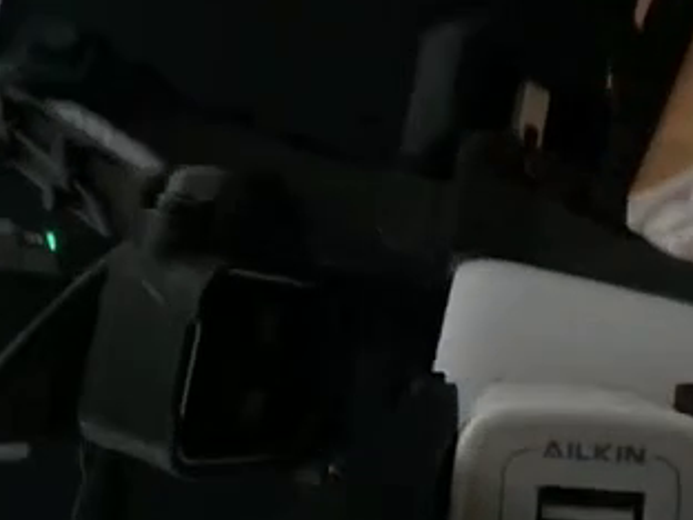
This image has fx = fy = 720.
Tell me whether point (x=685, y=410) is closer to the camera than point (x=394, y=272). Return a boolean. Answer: true
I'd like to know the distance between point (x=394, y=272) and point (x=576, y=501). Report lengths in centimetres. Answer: about 10.6 centimetres
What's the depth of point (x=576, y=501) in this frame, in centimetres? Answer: about 7.2 centimetres
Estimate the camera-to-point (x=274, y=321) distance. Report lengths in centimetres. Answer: about 18.0 centimetres
